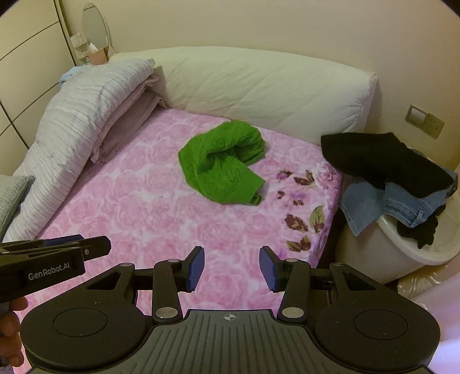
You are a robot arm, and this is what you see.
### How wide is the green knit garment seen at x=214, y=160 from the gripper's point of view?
23.9 cm

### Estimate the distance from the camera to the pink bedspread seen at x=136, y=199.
64.4 cm

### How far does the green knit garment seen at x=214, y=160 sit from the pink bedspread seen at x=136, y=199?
28.3 cm

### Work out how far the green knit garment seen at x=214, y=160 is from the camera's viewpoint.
60.1 cm

